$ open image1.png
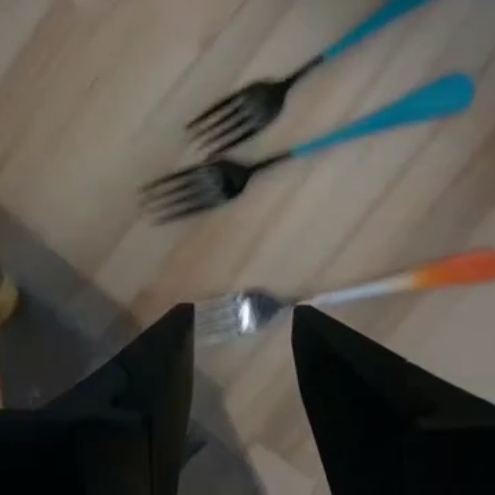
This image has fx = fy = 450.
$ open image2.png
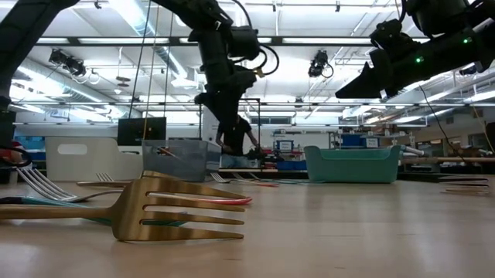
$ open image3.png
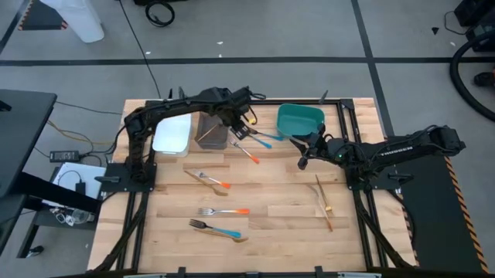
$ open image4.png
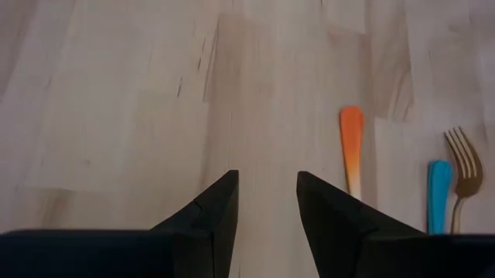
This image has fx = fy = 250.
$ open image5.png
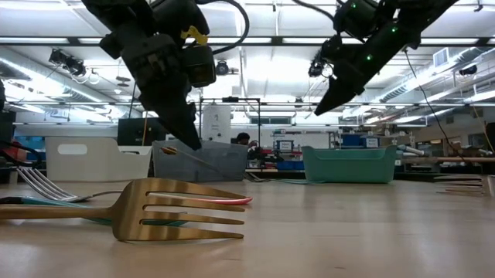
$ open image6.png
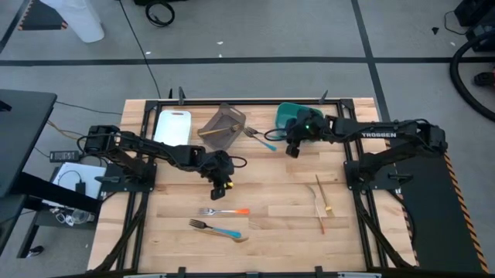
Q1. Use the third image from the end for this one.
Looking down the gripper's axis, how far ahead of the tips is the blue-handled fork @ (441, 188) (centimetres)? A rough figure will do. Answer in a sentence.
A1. Looking down the gripper's axis, the fingertips are behind the blue-handled fork @ (441, 188) by 10 centimetres.

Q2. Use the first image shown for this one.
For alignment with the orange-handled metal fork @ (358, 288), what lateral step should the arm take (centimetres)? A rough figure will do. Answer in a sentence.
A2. Measured sideways from the fingers, the position of the orange-handled metal fork @ (358, 288) is 6 centimetres right.

